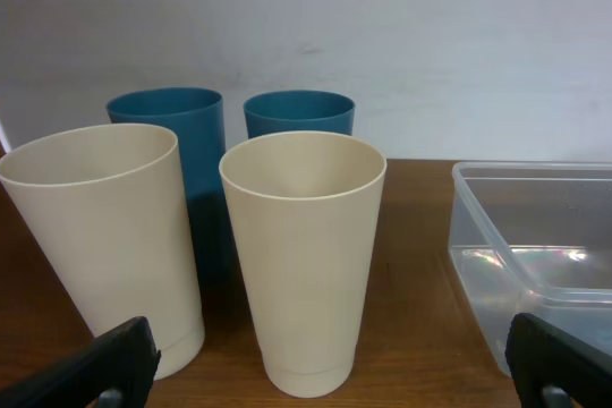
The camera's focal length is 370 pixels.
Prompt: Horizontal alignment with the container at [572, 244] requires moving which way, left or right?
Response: right

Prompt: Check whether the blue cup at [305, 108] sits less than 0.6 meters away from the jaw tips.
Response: yes

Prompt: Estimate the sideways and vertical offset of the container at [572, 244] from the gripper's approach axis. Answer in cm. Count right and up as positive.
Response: [27.0, -15.1]

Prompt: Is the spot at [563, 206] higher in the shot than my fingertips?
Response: yes

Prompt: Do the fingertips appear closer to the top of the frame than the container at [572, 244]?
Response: no

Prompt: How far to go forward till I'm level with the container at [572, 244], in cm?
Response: 28.3

